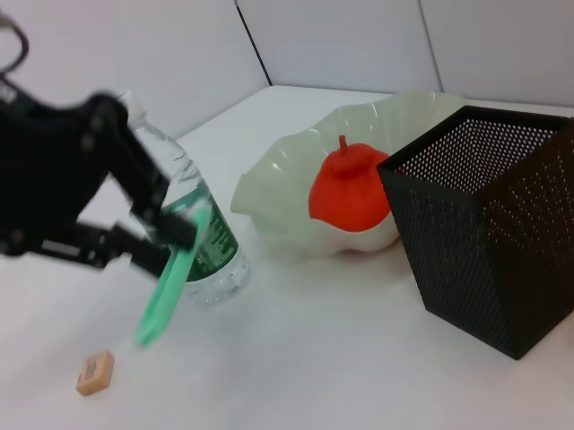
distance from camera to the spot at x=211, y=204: 42 centimeters.
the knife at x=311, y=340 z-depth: Not found.
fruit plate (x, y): x=282, y=193
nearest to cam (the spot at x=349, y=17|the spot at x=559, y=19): The spot at x=559, y=19.
